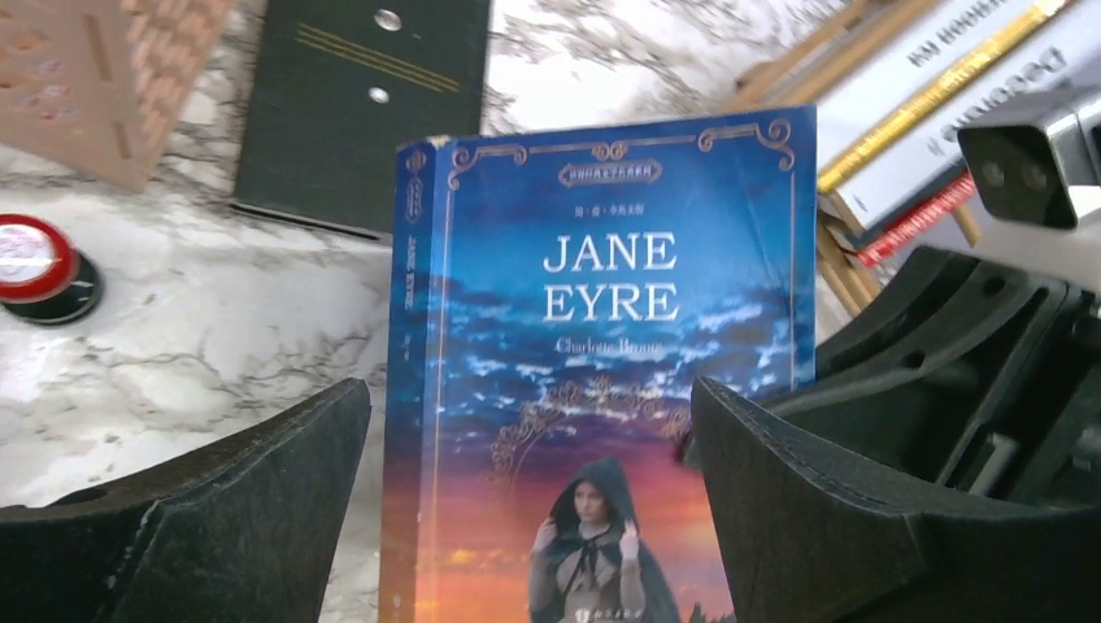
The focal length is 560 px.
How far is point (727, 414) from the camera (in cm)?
11.8
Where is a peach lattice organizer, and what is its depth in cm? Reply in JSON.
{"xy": [101, 57], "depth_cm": 19.4}
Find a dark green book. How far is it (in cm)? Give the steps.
Position in the image: (369, 70)
Edge pixels: (253, 90), (477, 128)
Size in pixels = sqrt((477 - 253)^2 + (128 - 90)^2) = 227 px
Real size: about 14.6 cm
Depth = focal length * real size / size in pixels = 560 * 14.6 / 227 = 36.0 cm
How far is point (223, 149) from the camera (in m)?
0.33
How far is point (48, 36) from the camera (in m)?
0.19
